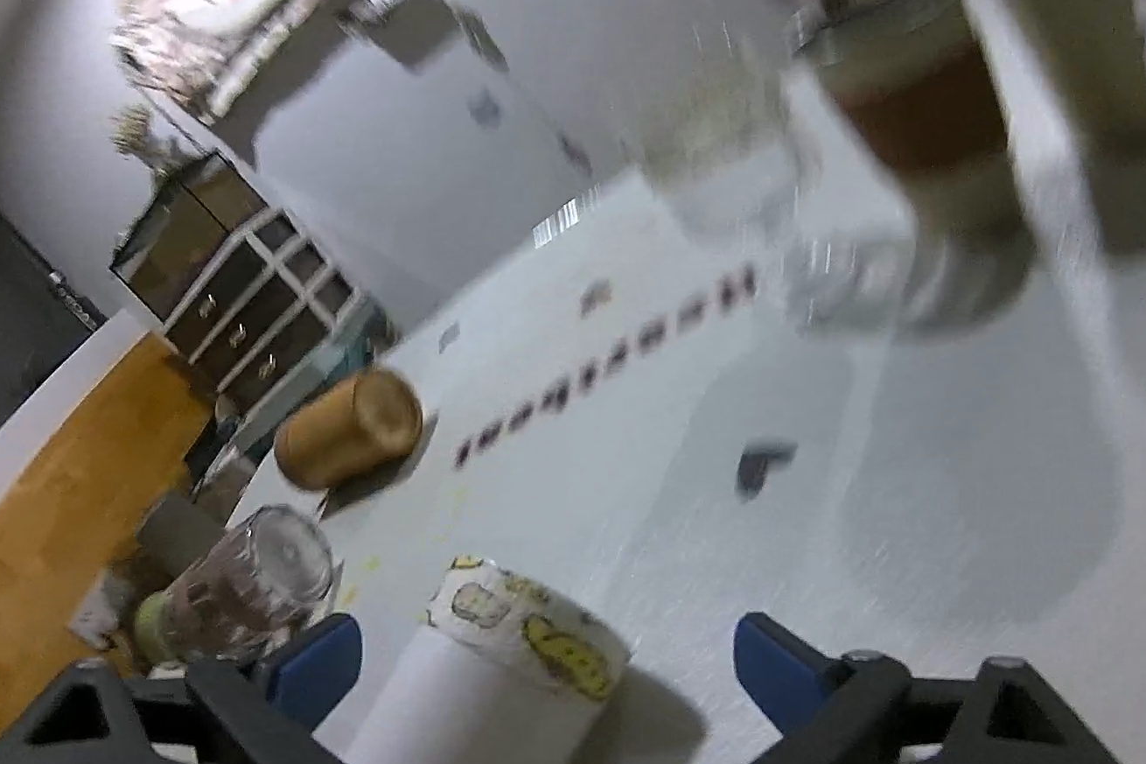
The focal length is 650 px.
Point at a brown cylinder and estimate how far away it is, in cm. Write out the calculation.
Pixel: (365, 423)
Edge pixels: (330, 389), (364, 472)
Size in the image = √((364 - 330)² + (472 - 389)²) = 90 px
Actual size ≈ 6.8 cm
Distance = focal length · actual size / size in the image = 650 · 6.8 / 90 = 49.1 cm
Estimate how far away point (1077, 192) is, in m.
0.191
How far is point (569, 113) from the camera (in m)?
1.110
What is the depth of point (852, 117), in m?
0.211
